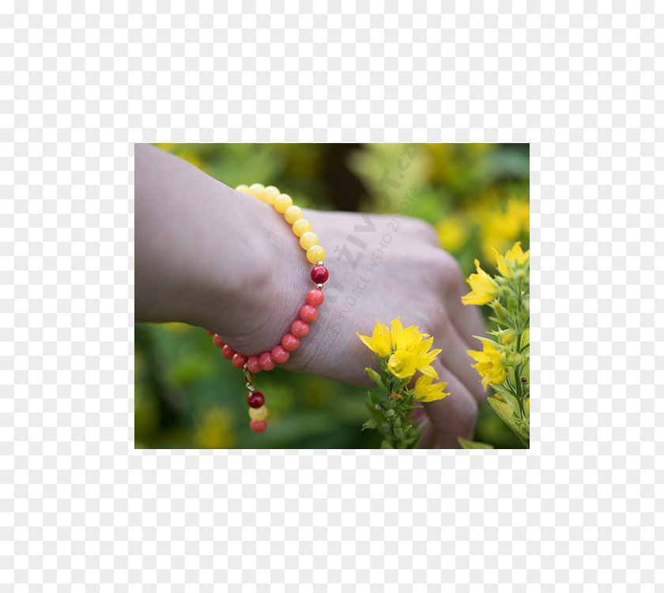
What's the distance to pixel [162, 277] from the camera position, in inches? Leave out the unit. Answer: 10.8
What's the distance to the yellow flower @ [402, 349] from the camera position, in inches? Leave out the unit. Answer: 11.3
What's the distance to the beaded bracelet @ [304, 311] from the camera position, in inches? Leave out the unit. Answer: 11.9
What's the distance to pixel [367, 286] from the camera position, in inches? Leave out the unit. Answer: 12.8
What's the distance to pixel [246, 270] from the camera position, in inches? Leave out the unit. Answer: 11.1
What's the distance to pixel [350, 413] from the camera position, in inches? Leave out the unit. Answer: 17.4
